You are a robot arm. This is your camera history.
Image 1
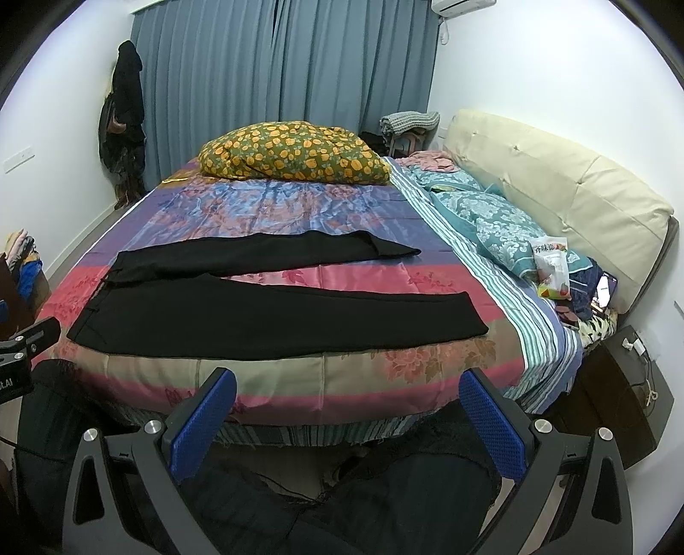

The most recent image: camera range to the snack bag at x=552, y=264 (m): 0.613
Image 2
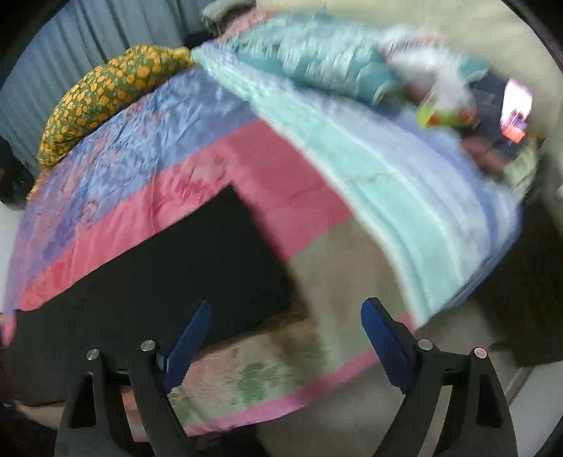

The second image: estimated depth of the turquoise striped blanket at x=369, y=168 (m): 0.227
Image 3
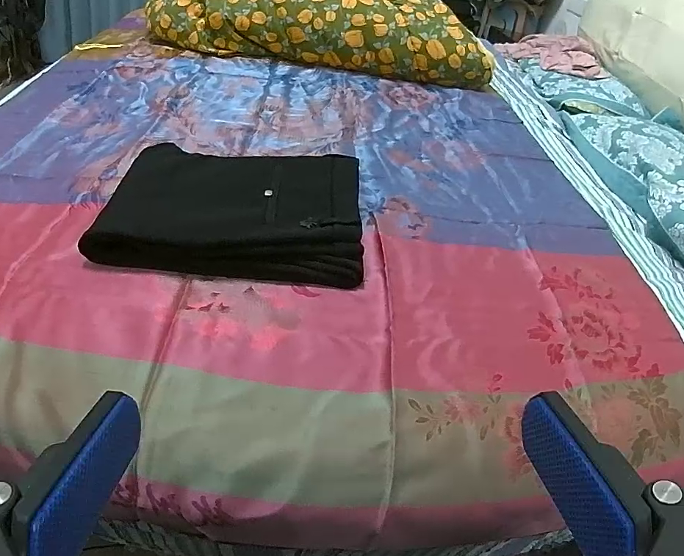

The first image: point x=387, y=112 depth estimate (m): 2.254
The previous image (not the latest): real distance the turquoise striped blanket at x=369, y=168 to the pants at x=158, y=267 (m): 0.259
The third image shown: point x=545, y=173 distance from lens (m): 0.838
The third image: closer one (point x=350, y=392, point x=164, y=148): point x=350, y=392
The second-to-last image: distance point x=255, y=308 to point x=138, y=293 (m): 0.137
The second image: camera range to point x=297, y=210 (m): 0.217
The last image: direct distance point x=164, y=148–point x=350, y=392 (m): 0.465
